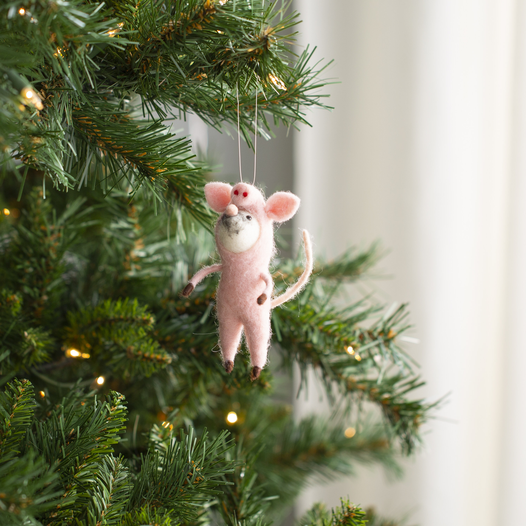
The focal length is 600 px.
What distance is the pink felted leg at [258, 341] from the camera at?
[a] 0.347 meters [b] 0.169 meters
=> a
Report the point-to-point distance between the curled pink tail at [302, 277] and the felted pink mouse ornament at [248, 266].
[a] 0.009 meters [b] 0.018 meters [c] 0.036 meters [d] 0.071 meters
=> c
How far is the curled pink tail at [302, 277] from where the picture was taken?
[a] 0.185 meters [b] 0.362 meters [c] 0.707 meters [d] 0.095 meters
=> b
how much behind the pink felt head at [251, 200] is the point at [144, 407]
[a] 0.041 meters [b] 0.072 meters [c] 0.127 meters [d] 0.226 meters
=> c
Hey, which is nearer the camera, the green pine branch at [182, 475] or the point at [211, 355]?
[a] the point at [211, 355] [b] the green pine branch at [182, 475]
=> b
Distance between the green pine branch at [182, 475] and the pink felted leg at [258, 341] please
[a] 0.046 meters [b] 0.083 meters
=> b
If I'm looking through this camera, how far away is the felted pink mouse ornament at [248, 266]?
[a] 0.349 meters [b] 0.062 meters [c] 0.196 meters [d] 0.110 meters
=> a
